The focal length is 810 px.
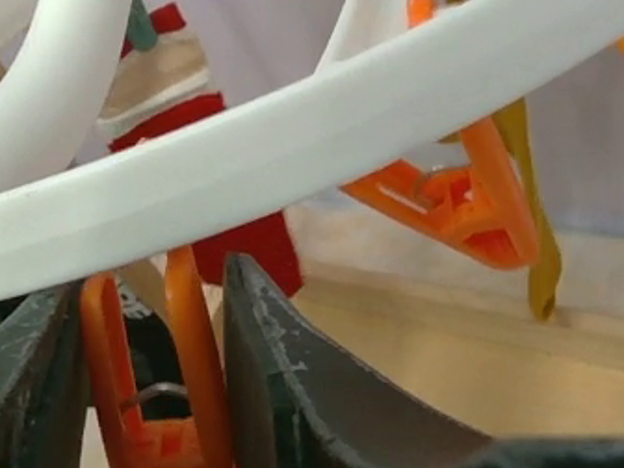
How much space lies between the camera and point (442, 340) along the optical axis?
66.0cm

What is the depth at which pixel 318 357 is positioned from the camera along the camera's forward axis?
0.097 meters

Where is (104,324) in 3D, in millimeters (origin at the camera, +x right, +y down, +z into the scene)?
(-34, 15, 130)

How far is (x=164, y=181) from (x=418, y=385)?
0.553 metres

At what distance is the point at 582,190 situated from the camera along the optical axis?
65.9cm

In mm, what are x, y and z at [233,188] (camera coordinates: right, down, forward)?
(-12, -7, 118)

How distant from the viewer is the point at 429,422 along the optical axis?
0.080 m

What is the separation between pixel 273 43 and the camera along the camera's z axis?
0.642 metres

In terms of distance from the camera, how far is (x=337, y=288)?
687 mm

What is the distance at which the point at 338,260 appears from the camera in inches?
29.28

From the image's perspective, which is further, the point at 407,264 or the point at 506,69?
the point at 407,264

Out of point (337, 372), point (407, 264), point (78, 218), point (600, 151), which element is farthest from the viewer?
point (407, 264)

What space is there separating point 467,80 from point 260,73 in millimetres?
572

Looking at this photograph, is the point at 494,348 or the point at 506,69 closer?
the point at 506,69

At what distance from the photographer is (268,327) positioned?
107 millimetres

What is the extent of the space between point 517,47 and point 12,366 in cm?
8.6

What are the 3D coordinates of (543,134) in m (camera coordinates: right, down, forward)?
(0.168, -0.075, 0.624)

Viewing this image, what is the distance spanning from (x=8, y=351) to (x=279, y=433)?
1.32 inches

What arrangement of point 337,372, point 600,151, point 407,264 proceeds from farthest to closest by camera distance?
point 407,264, point 600,151, point 337,372

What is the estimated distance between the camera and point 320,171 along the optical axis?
0.120 metres

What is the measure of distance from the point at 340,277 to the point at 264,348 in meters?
0.576

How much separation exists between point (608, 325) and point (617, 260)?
0.096m
